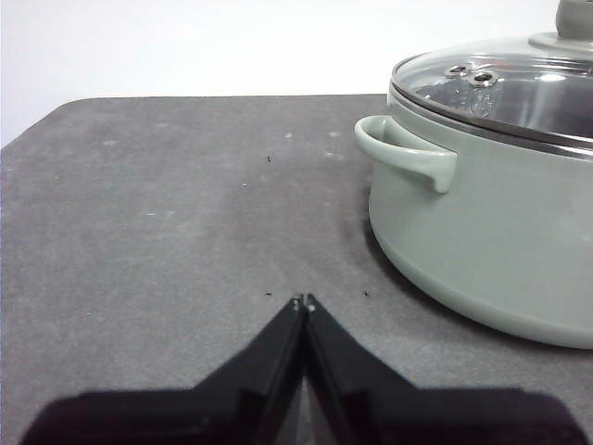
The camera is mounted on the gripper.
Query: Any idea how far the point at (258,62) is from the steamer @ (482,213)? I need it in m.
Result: It comes to 0.600 meters.
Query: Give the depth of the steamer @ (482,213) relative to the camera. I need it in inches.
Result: The steamer @ (482,213) sits about 8.9 inches away.
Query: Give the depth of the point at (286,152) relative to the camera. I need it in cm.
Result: 53.1 centimeters or so.
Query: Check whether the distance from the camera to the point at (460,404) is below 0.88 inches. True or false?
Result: false
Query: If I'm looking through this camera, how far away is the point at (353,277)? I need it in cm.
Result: Somewhere near 32.5 centimeters.
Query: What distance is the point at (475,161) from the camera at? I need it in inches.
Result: Roughly 8.6 inches.
